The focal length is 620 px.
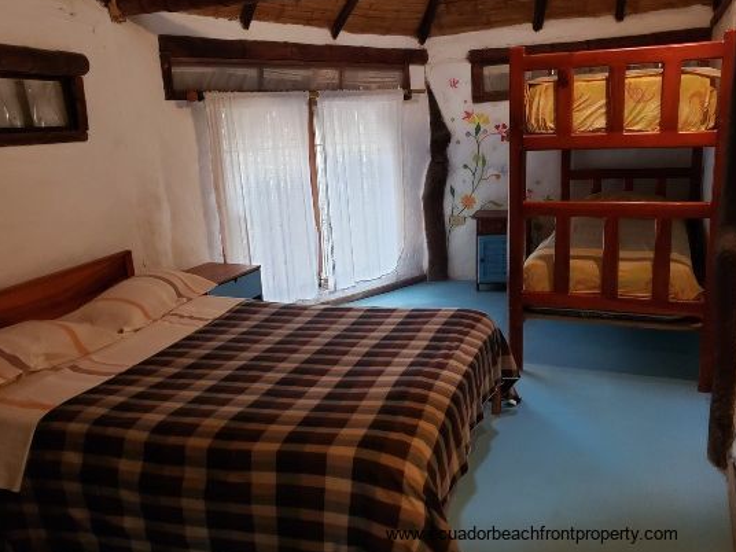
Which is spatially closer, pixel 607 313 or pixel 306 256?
pixel 607 313

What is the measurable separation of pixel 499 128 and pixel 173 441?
164 inches

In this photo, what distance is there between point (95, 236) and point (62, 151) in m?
0.45

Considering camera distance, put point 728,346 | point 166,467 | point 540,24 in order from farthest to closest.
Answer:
point 540,24 → point 728,346 → point 166,467

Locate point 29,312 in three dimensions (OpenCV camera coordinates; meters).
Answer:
(-1.52, 0.16, 2.84)

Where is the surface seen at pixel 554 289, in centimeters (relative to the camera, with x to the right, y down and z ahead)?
(101, 7, 334)

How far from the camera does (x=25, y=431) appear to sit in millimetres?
2023

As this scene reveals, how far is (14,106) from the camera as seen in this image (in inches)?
113

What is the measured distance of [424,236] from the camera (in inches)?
218

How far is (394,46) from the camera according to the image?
16.6 ft

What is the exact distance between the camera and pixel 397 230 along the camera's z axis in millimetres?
5290

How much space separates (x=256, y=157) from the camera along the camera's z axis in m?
4.20

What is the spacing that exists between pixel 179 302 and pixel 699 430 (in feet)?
8.36

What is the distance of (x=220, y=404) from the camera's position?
6.82 feet

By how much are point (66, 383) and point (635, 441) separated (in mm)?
2342

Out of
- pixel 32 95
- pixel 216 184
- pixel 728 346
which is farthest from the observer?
pixel 216 184

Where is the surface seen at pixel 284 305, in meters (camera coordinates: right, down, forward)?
(-0.42, 0.15, 3.16)

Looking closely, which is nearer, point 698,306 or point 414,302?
point 698,306

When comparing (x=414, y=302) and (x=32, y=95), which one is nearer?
(x=32, y=95)

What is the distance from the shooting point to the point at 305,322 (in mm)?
2909

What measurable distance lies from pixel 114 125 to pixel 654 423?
3.12 metres

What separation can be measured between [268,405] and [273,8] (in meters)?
3.07

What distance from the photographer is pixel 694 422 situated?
9.36ft
